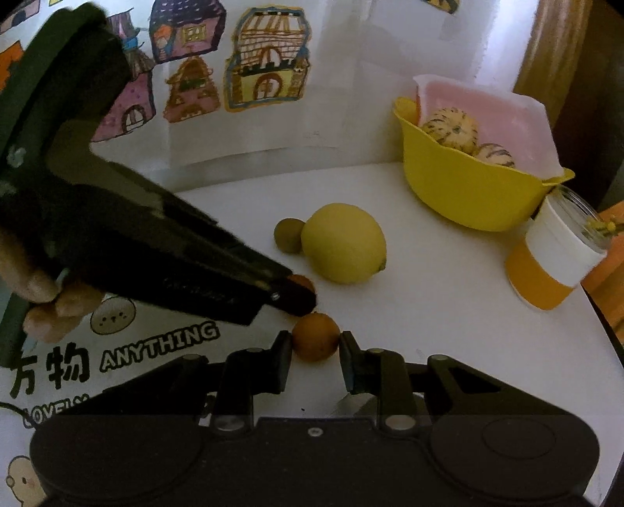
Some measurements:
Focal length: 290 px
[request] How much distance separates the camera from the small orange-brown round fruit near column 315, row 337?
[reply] The camera is 0.141 m from the small orange-brown round fruit near column 315, row 337.
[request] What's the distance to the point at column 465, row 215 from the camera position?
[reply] Maybe 0.257 m.
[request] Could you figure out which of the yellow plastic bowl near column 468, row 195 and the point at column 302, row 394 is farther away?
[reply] Probably the yellow plastic bowl near column 468, row 195.
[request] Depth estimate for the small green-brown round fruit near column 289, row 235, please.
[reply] Looks like 0.218 m.
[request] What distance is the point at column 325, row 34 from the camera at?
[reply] 0.206 m or so.
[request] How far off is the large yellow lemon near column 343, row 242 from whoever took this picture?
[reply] That's 0.188 m.
